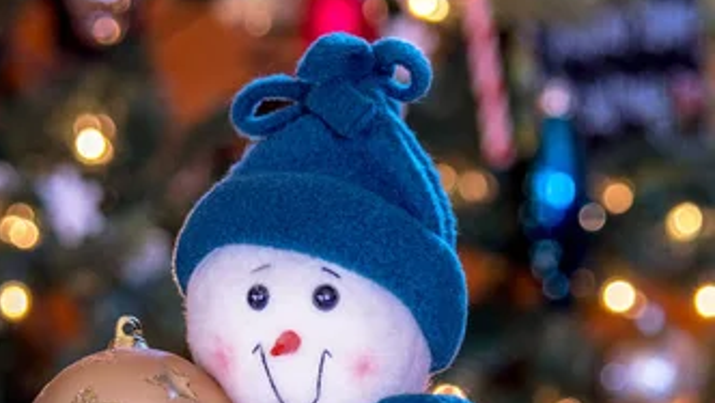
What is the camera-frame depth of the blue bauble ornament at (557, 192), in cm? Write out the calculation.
Opposite edges: (554, 84), (553, 301)
Actual span across the line of sight ≈ 11.3 cm
Span in the image = √((554 - 553)² + (301 - 84)²) = 217 px
Focal length ≈ 3340 px
Distance = focal length × actual span / span in the image = 3340 × 11.3 / 217 = 173.9 cm
